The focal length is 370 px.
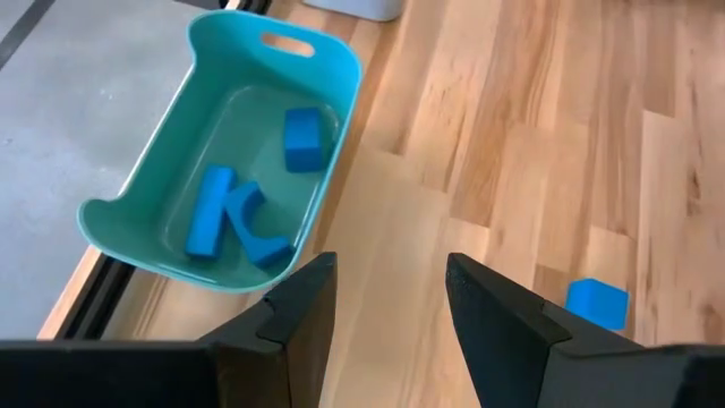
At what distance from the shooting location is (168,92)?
4.312 ft

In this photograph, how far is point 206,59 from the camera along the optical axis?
0.303 meters

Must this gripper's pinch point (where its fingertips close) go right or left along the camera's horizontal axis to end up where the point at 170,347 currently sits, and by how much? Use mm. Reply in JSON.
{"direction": "left", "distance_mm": 29}

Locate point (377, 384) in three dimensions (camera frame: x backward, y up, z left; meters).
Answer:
(-0.275, -0.133, -0.009)

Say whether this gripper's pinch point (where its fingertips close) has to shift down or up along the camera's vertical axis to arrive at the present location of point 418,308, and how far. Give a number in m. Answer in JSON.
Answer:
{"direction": "down", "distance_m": 0.062}

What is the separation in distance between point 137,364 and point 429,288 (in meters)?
0.280

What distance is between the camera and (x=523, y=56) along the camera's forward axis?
0.383m

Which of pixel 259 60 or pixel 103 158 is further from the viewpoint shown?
pixel 103 158

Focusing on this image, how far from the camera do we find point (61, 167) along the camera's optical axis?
1.206m

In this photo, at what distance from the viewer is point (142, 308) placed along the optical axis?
0.934 ft

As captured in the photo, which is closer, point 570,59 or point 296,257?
point 296,257

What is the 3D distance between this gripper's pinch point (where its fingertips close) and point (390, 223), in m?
0.207

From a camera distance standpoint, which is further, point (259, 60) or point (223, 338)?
point (259, 60)

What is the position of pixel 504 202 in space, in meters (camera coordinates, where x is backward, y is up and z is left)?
(-0.328, 0.005, -0.125)

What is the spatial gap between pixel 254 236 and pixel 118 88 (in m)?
1.379

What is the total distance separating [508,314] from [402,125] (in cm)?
29.6

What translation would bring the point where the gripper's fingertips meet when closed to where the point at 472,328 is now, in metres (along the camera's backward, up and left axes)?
(0.022, -0.010, -0.016)

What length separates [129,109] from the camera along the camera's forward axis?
1284mm

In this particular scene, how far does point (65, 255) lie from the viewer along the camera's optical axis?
1.119 meters

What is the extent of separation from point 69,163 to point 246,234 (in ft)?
4.286

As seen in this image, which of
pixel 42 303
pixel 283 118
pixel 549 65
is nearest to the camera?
pixel 283 118

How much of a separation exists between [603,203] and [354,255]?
23.3cm

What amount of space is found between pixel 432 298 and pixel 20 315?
132.6cm

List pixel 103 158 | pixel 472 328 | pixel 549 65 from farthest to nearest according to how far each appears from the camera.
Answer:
pixel 103 158, pixel 549 65, pixel 472 328

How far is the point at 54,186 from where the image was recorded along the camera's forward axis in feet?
3.884

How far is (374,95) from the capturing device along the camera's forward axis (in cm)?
35.9

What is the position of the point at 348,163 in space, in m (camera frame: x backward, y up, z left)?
(-0.334, 0.040, 0.015)
